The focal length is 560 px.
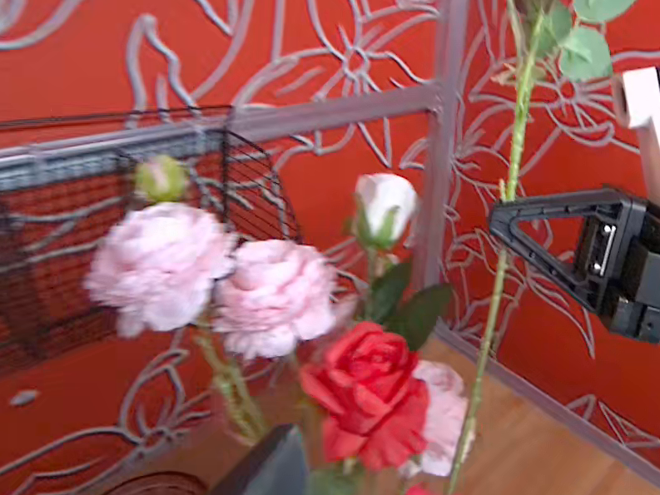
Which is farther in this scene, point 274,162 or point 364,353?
point 274,162

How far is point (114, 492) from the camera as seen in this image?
21.90 inches

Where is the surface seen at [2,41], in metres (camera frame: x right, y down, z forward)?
(-0.277, -0.180, 0.607)

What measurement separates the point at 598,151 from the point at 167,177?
572 millimetres

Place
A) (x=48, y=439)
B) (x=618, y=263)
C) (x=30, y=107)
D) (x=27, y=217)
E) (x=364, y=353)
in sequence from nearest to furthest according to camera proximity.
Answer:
1. (x=618, y=263)
2. (x=364, y=353)
3. (x=30, y=107)
4. (x=27, y=217)
5. (x=48, y=439)

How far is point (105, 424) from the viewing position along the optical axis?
2.800 feet

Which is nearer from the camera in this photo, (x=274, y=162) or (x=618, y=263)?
(x=618, y=263)

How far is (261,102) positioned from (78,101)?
0.193m

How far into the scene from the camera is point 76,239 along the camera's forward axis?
0.730m

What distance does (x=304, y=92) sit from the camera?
803 mm

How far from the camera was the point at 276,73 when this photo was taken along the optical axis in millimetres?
767

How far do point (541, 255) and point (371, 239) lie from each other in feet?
0.620

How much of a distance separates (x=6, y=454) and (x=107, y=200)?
0.893 feet

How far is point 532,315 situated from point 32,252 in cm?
66.6

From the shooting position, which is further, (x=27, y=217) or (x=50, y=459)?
(x=50, y=459)

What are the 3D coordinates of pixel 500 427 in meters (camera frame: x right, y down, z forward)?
(0.252, 0.248, 0.849)

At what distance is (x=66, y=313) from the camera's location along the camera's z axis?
30.05 inches

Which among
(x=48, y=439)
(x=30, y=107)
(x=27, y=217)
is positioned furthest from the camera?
(x=48, y=439)

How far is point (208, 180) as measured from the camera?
0.777 m

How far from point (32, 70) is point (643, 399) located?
0.844 m

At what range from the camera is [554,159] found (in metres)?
0.807

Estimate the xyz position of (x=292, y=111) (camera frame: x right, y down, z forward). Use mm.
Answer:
(-46, -172, 795)

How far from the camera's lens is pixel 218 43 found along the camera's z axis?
0.710 m
